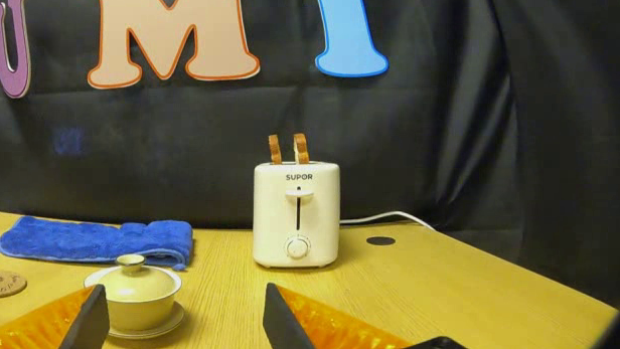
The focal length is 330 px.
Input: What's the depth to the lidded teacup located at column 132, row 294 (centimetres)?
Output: I'd estimate 22.2 cm.
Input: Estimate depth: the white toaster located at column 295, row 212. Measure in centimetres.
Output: Approximately 45.7 cm.
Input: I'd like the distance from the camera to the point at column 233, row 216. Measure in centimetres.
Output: It's 70.5 cm away.
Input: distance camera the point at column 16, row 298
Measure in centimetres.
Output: 23.4 cm.
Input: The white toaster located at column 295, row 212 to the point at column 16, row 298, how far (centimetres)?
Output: I'd say 39.4 cm.
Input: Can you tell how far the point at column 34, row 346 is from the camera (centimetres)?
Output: It's about 6.2 cm away.
